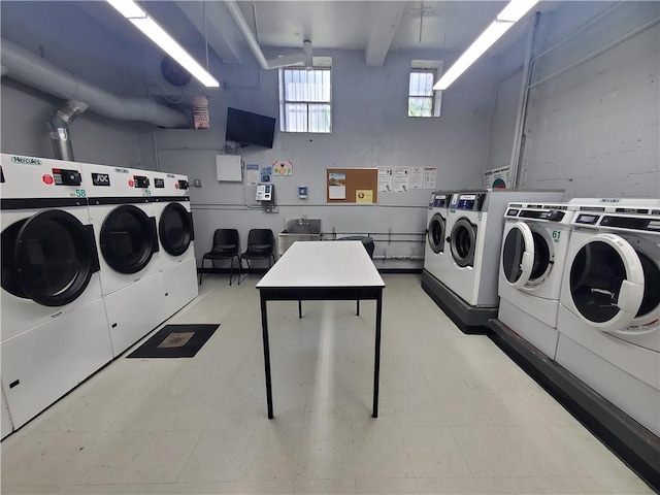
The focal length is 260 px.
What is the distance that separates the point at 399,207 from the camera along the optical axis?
14.5 feet

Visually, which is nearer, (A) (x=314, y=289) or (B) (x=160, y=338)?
(A) (x=314, y=289)

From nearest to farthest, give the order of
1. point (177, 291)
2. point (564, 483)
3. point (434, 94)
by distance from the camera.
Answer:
point (564, 483) < point (177, 291) < point (434, 94)

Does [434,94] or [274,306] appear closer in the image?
[274,306]

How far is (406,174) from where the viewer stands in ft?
14.2

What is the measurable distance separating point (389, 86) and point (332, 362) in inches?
163

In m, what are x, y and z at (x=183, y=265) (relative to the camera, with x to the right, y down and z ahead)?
(-1.85, 0.23, 3.22)

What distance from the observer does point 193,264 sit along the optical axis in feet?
11.4

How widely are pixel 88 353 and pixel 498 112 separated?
5.75m

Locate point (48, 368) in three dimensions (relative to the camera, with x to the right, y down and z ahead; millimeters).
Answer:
(-1866, 805, 1703)

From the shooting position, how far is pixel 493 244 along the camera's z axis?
2475mm

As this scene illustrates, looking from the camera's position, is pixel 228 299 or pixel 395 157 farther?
pixel 395 157

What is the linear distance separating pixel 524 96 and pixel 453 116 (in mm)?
998

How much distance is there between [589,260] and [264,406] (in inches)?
89.1

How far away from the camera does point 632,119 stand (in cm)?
223

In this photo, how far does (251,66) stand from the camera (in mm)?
3988

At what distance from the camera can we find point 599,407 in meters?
1.48

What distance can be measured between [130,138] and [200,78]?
1923 millimetres

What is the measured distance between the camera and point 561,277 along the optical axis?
175cm

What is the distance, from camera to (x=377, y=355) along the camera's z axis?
1.58 metres

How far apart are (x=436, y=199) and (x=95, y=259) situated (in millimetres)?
3716

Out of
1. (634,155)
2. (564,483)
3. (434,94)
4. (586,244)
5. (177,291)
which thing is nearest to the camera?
(564,483)

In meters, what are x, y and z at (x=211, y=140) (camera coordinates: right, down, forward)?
(-1.91, -1.73, 4.15)
